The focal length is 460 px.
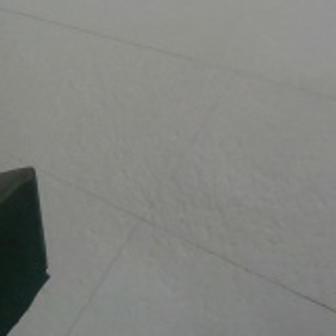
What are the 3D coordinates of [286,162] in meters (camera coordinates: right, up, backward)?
(0.054, 0.002, -0.204)

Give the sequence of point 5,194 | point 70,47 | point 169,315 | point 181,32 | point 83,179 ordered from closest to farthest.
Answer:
point 5,194 < point 169,315 < point 83,179 < point 181,32 < point 70,47

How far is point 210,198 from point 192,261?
3.0cm

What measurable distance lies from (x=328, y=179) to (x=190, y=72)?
99 millimetres

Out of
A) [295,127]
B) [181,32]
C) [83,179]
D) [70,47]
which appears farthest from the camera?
[70,47]

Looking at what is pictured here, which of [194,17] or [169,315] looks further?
[194,17]

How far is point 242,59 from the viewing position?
243 millimetres

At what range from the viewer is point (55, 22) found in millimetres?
309

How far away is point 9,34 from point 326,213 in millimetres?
240

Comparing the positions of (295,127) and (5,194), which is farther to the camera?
(295,127)

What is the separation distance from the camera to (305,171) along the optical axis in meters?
0.198

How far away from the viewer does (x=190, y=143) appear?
22.5cm

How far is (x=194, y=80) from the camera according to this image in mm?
246

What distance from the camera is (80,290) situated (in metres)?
0.203

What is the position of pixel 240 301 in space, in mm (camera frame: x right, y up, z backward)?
(29, -52, -179)

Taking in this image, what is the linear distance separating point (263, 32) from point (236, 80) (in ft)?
0.120

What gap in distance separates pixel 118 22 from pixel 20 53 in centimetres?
6.6

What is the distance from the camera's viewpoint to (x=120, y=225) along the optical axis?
21.4 cm

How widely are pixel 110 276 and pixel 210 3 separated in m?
0.172

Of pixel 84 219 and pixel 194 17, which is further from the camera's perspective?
pixel 194 17

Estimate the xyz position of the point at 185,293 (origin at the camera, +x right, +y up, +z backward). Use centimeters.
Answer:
(0.8, -5.1, -18.8)

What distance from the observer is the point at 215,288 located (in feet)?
0.607

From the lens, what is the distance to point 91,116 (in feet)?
0.834
